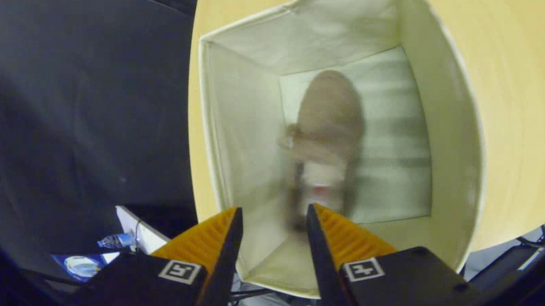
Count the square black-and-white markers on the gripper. There are two square black-and-white markers.
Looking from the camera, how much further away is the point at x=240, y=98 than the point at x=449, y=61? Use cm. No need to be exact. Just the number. 13
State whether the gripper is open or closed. The gripper is open.
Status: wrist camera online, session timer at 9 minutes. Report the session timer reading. 9 minutes
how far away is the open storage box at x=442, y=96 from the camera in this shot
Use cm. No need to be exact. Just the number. 14
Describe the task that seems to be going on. The gripper seems to be putting a brown item into a container or taking it out.
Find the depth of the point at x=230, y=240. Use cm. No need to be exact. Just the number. 11
